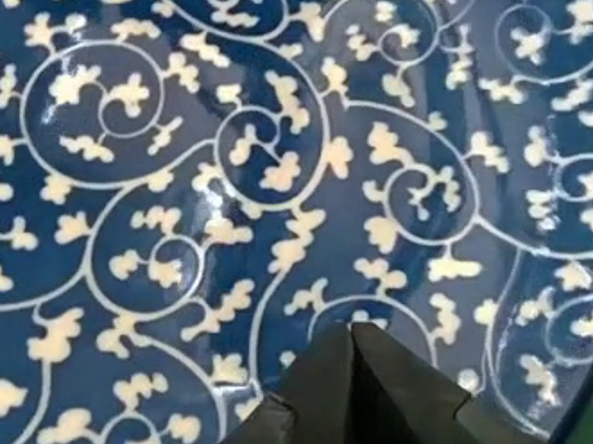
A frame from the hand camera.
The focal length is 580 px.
<question>Compute the depth of the spot at column 88, row 126 in camera coordinates.
A. 0.11 meters B. 0.06 meters C. 0.03 meters</question>
<answer>A.</answer>
<question>The spot at column 389, row 147 — depth?
A. 0.02 meters B. 0.06 meters C. 0.03 meters D. 0.12 meters</question>
<answer>D.</answer>
<question>Tell me the distance between the camera and the spot at column 208, row 67.
A. 0.86 meters B. 0.12 meters C. 0.44 meters D. 0.23 meters</question>
<answer>B.</answer>
